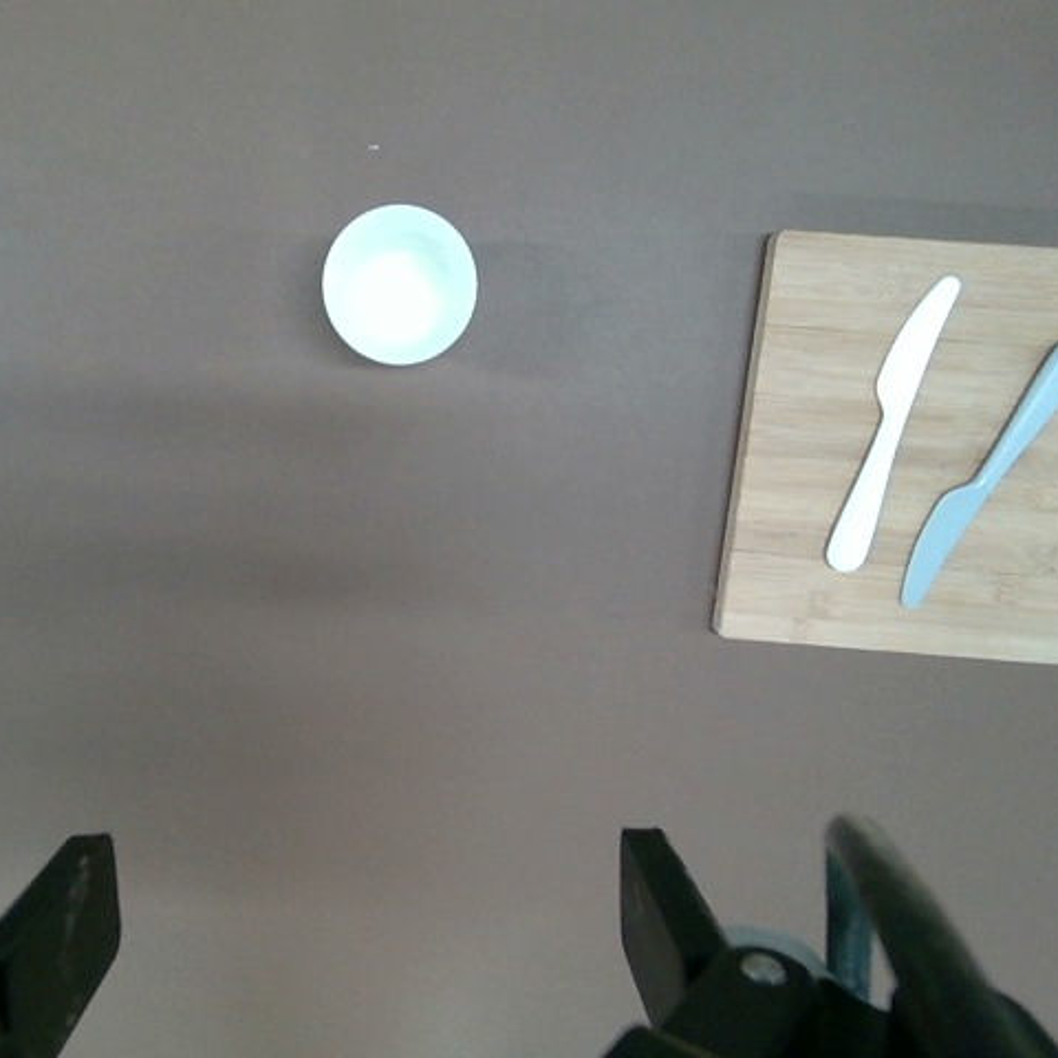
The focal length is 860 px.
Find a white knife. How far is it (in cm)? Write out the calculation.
Position in the image: (907, 362)
Opposite edges: (835, 569), (937, 282)
Apparent span = sqrt((937 - 835)**2 + (569 - 282)**2) = 305 px
Actual span ~ 16.9 cm
Depth = focal length * actual span / apparent span = 860 * 16.9 / 305 = 47.7 cm
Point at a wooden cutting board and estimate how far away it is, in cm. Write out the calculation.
Position in the image: (1028, 589)
Opposite edges: (918, 650), (950, 244)
Apparent span = sqrt((950 - 918)**2 + (650 - 244)**2) = 407 px
Actual span ~ 23.6 cm
Depth = focal length * actual span / apparent span = 860 * 23.6 / 407 = 49.9 cm
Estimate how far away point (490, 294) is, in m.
0.496
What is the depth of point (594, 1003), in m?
0.589
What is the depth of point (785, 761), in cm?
54.6
